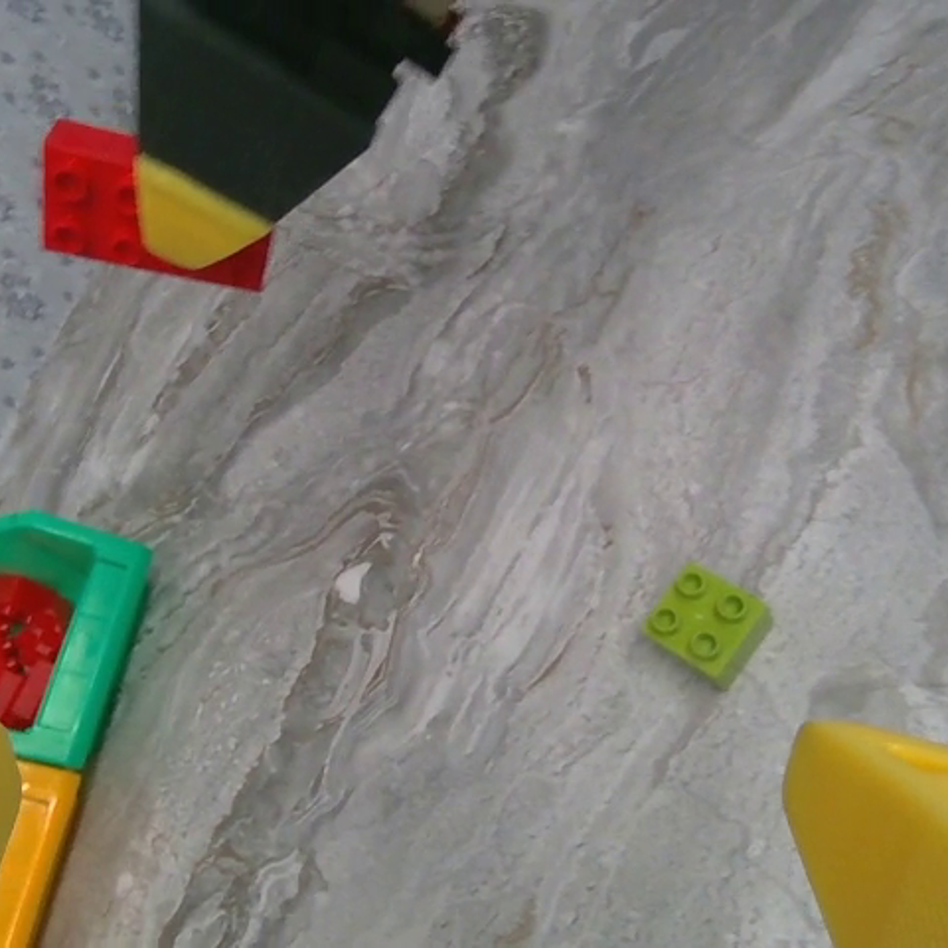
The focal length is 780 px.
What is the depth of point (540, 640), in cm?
31.9
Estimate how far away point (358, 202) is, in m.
0.54
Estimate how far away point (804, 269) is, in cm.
33.7
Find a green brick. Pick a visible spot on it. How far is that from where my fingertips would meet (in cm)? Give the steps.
Where the fingertips would meet: pixel (397, 766), depth ≈ 9.3 cm
Green brick: pixel (706, 625), depth ≈ 26.9 cm
Ahead = object depth - fingertip depth = 26.9 - 9.3 = 17.6 cm
Right of the fingertips ≈ 11.0 cm
Down from the fingertips ≈ 1.7 cm
Total distance = √(ahead² + right² + down²) = √(17.6² + 11.0² + 1.7²) = 20.8 cm
